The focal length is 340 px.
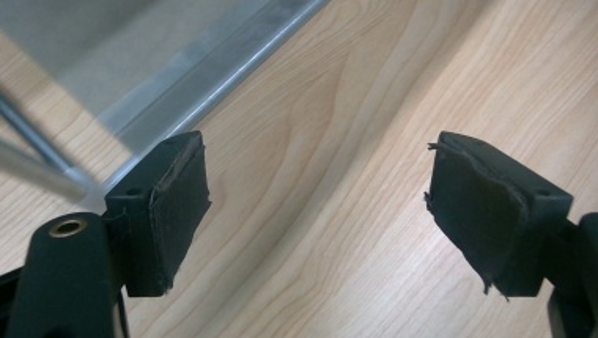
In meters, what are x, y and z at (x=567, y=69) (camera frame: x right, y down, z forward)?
(0.175, -0.065, 0.221)

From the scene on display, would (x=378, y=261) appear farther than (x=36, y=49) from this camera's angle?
No

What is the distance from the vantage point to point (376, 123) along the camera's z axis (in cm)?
20.0

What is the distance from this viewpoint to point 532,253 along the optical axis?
0.238ft

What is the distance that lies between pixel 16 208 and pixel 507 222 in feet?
0.70

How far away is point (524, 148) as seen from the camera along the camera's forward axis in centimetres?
20.1

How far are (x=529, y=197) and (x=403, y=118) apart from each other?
138mm

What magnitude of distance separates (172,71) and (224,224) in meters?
0.10

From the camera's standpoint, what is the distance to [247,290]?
168 mm

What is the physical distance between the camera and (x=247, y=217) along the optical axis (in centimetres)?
17.9

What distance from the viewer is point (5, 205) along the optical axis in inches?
6.81

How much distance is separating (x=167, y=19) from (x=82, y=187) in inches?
4.85

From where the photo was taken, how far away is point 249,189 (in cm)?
18.3

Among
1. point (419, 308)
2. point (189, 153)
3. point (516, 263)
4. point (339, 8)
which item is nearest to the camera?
point (516, 263)

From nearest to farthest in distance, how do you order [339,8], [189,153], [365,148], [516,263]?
[516,263] < [189,153] < [365,148] < [339,8]

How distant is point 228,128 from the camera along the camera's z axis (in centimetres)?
19.3

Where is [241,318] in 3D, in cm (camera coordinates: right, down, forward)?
(-2.8, 7.1, 16.3)

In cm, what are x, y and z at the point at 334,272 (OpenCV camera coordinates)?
(1.8, 5.2, 17.3)

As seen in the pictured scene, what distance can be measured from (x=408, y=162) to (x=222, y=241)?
0.361 ft

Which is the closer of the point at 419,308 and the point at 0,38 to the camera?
the point at 419,308

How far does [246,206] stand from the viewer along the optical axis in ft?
0.59

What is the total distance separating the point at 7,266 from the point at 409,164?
213mm

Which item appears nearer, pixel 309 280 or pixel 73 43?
pixel 309 280
